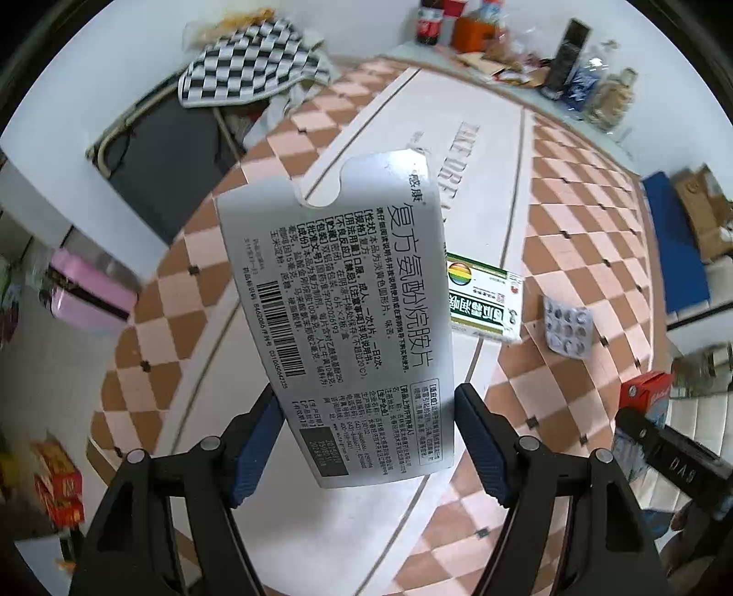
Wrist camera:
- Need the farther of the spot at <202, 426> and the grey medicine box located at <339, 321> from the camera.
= spot at <202, 426>
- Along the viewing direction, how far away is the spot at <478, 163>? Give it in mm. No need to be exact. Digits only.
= 322
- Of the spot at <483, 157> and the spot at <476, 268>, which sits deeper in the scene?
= spot at <483, 157>
